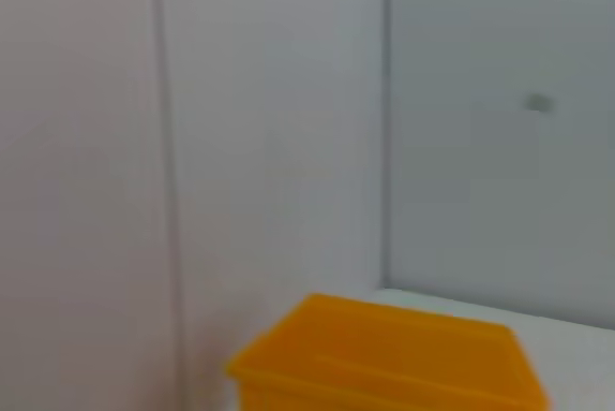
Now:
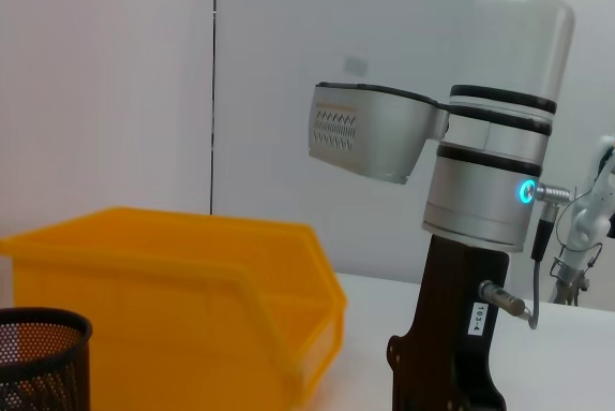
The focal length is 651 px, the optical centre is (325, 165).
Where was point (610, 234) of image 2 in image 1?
out of view
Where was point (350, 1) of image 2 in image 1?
[575, 40]
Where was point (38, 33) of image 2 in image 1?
[284, 146]
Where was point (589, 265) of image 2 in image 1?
out of view
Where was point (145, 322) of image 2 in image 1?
out of view
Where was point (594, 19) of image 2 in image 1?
out of view
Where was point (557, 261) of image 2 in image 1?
out of view
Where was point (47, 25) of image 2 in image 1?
[291, 135]
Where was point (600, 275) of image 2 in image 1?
out of view
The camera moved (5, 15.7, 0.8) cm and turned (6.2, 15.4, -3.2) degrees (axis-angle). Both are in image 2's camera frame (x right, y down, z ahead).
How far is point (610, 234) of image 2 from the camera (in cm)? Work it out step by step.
In image 1: out of view, so can't triangulate
Depth ≈ 191.8 cm
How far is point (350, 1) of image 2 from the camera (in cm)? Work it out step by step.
In image 1: (575, 40)
Lens distortion: small
With the camera's turn undone = (575, 40) rotated by (-6.2, -15.4, 3.2) degrees = (391, 126)
Parallax in y = 126 - 1 = 125 px
Pixels from centre = 126 - 165 = -39 px
Depth = (focal length · move down - pixels from centre · move ahead) / parallax = (651 · 15.7 - (-39) · 0.8) / 125 = (10220.7 - (-31.2)) / 125 = 10251.9 / 125 = 82.0 cm
